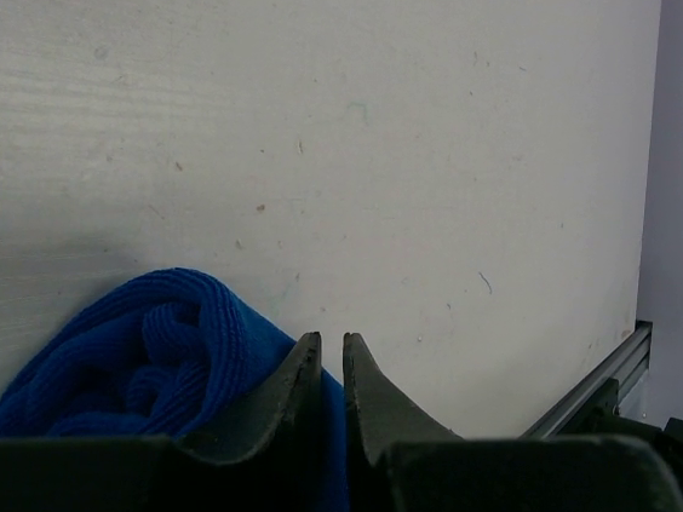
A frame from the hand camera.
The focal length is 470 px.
Could you estimate how far the spot at x=176, y=357 is from the camera? 121 mm
From the camera, how far is the spot at x=275, y=137? 171 mm
Who is nearer to the camera, the spot at x=242, y=437 or the spot at x=349, y=346? the spot at x=242, y=437
How far would I have to move to get from the spot at x=349, y=346 to the spot at x=22, y=58 in a straight line? 108 mm
From the camera, how far is the spot at x=217, y=347? 114 mm
Between the spot at x=22, y=58 and the spot at x=362, y=102, which is nearer the lens? the spot at x=22, y=58
